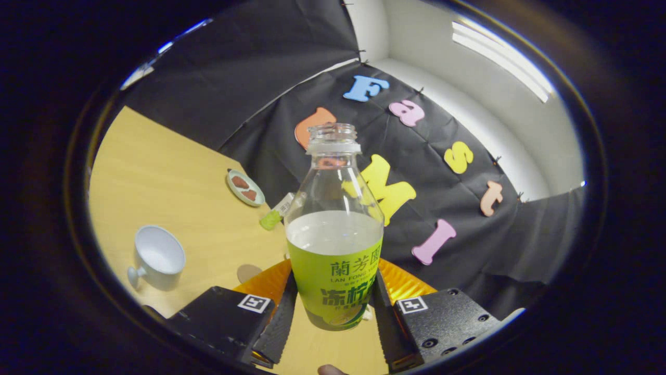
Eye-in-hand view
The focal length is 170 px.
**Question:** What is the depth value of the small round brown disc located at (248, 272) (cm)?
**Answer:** approx. 33.6 cm

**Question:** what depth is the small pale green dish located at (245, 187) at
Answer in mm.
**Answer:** approx. 665 mm

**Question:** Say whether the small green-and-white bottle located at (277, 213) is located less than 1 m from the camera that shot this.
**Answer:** yes

